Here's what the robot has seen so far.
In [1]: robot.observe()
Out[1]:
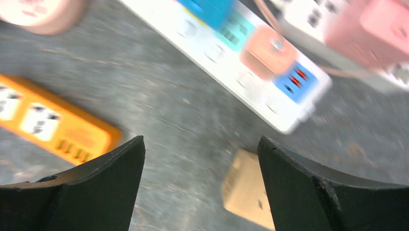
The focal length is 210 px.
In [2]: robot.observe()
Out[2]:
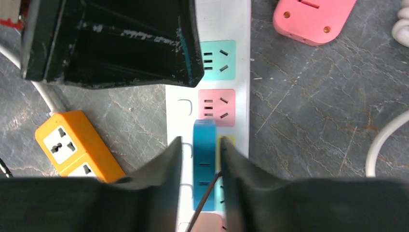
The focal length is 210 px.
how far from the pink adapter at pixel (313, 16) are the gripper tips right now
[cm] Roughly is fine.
14
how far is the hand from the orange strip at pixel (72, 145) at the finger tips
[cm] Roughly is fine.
17
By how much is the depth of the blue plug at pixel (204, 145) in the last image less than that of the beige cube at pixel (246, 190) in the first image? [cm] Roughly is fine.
5
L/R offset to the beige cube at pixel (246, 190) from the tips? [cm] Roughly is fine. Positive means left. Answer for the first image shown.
-4
